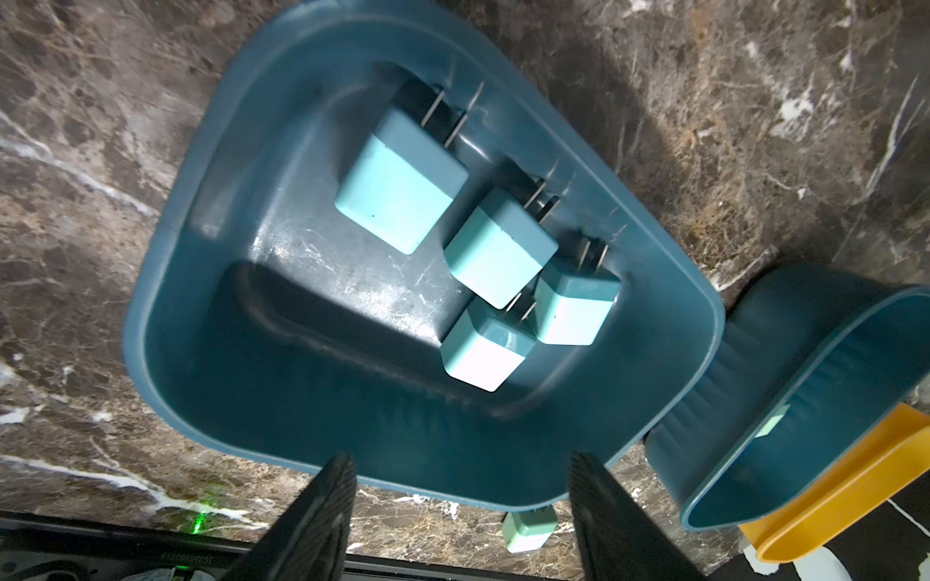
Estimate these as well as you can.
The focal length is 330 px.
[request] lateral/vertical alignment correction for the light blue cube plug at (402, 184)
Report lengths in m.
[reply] The sideways and vertical offset from the gripper's axis to the light blue cube plug at (402, 184) is 0.023 m to the left and 0.062 m up.
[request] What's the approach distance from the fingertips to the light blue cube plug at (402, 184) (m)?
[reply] Moving straight along its axis, the tool tip reaches the level of the light blue cube plug at (402, 184) after 0.073 m.
